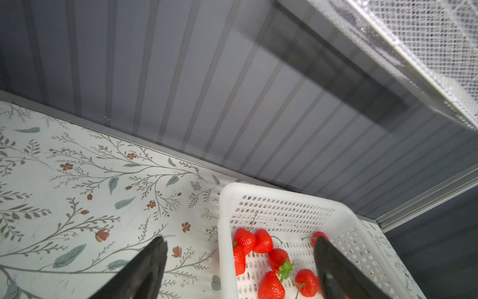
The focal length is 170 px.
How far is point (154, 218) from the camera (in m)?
0.28
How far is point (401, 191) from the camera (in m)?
0.58
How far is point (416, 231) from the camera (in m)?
0.60
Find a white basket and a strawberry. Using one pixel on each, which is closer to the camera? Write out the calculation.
White basket: at (292, 215), depth ≈ 35.0 cm
Strawberry: at (271, 289), depth ≈ 25.4 cm
Compare the depths: 25.4 < 35.0
Closer to the camera: strawberry
